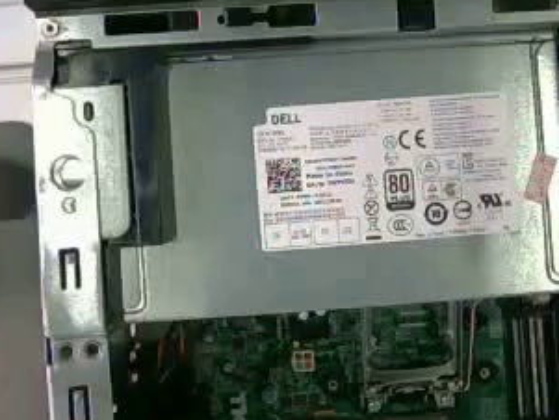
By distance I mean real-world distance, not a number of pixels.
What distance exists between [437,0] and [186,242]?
10.2 cm

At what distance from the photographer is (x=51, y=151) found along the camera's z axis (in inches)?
8.08

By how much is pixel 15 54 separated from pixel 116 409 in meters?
0.233

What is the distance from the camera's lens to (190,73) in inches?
8.58

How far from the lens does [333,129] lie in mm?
220

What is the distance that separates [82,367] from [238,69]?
9.6 centimetres

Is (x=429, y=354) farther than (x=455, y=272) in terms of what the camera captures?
Yes

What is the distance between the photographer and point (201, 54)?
0.712ft

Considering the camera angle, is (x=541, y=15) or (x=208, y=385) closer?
(x=541, y=15)

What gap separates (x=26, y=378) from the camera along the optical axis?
37.1 cm

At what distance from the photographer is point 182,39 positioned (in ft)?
0.687

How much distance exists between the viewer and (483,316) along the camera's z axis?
366 millimetres

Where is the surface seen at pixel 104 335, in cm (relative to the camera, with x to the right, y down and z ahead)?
(-4.9, 3.5, 20.7)

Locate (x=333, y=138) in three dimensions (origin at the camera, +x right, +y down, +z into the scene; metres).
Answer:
(0.016, -0.022, 0.221)

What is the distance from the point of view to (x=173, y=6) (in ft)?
0.686

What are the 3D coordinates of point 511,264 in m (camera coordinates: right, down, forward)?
(0.070, 0.016, 0.223)

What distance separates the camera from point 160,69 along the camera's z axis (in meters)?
0.215

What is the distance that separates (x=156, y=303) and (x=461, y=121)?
10.6cm

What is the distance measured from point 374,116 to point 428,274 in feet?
0.164

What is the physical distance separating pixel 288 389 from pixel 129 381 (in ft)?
0.495

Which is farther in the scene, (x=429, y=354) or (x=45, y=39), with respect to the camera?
(x=429, y=354)
